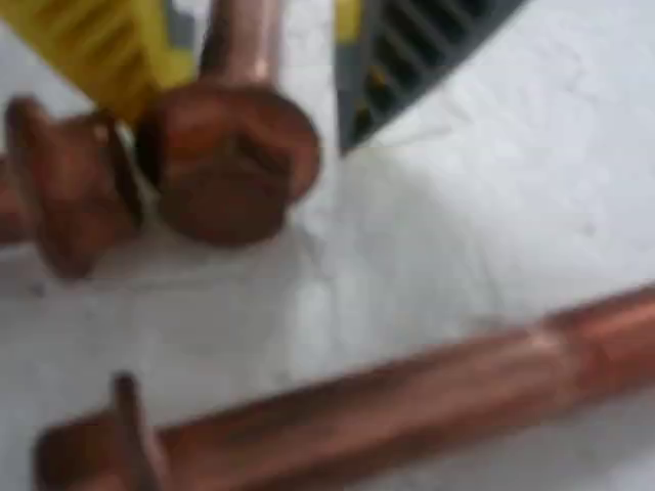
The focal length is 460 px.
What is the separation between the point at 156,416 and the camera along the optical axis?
140mm

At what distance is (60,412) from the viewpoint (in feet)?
0.46

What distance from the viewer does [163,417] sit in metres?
0.14

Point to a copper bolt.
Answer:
(227,158)
